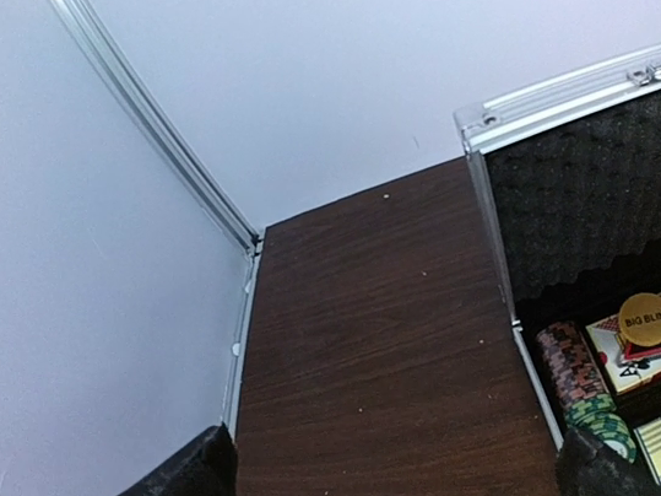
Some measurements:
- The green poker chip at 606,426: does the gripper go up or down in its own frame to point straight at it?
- Down.
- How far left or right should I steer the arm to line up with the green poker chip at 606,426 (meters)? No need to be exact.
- Right by 0.15 meters.
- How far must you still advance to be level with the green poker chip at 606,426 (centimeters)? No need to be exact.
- 11 centimeters.
